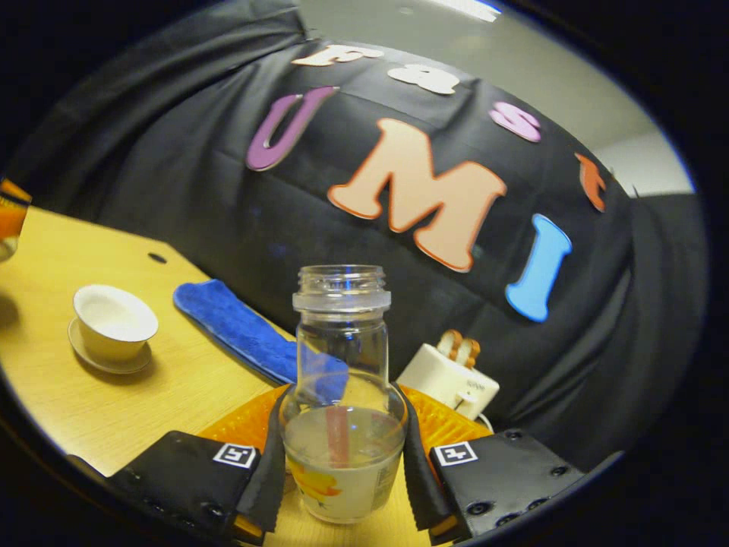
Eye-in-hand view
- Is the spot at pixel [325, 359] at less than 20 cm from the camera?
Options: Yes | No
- Yes
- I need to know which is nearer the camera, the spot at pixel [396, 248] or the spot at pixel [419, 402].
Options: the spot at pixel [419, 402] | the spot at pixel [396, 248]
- the spot at pixel [419, 402]
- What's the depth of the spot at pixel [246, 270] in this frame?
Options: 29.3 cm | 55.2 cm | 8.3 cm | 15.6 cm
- 55.2 cm
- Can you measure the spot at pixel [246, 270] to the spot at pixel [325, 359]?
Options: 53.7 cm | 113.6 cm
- 53.7 cm
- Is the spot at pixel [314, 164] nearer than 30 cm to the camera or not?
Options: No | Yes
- No
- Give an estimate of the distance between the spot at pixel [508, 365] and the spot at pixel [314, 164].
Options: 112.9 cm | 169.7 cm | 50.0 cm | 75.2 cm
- 75.2 cm
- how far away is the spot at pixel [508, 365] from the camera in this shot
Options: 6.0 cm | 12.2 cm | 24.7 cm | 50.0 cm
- 50.0 cm
